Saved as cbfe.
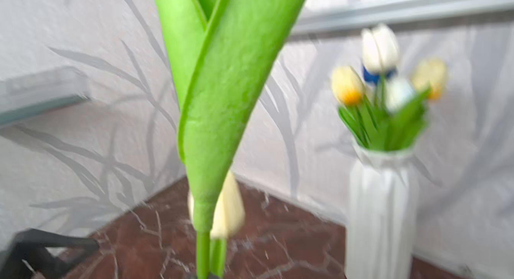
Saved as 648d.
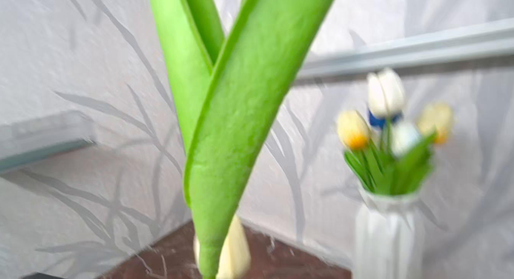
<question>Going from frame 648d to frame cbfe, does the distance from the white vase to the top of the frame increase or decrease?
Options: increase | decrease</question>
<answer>decrease</answer>
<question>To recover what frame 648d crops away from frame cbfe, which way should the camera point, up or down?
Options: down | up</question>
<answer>down</answer>
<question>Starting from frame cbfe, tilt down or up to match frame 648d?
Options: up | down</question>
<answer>up</answer>
